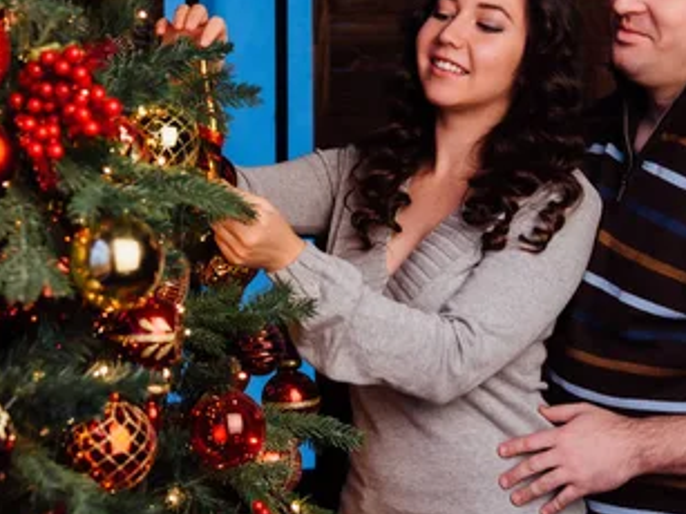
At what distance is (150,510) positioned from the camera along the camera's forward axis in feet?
3.84

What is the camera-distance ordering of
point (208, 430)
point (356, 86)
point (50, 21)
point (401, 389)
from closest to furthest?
point (50, 21) < point (208, 430) < point (401, 389) < point (356, 86)

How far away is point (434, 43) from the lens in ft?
5.78

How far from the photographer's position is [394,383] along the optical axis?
1537 millimetres

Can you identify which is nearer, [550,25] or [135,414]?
[135,414]

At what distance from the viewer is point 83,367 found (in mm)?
1195

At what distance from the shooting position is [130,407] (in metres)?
1.16

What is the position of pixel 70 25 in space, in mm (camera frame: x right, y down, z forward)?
(-248, -211, 1189)

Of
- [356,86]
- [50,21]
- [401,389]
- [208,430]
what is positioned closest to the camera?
[50,21]

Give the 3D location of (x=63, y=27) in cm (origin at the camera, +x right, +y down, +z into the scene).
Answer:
(-25, -20, 116)

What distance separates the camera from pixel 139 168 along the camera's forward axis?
115 cm

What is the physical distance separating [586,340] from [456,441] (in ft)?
0.75

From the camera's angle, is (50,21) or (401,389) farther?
(401,389)

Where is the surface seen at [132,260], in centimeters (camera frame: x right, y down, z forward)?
(-17, 0, 105)

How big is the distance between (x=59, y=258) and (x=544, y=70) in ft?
2.84

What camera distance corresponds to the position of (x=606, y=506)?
173cm

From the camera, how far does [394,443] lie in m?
1.66

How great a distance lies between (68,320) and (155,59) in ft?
0.84

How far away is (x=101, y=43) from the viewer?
4.00ft

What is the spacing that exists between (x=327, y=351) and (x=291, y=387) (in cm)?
16

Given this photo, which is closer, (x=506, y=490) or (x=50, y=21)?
(x=50, y=21)

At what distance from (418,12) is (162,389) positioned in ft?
2.69

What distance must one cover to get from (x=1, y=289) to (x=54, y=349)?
0.11 m
